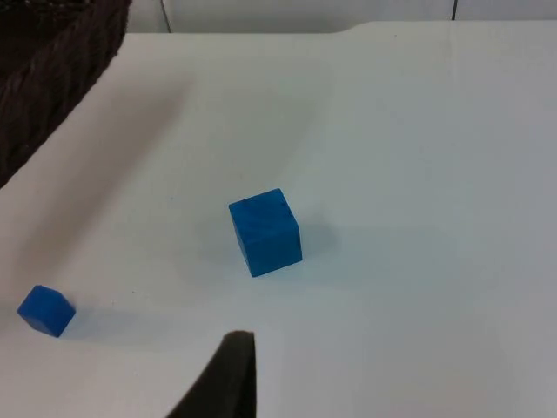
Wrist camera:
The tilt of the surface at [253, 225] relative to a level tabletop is 1 degree.
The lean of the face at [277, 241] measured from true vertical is 1 degree.
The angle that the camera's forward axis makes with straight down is 42 degrees.
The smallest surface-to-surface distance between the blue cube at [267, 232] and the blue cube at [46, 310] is 15.1 cm.
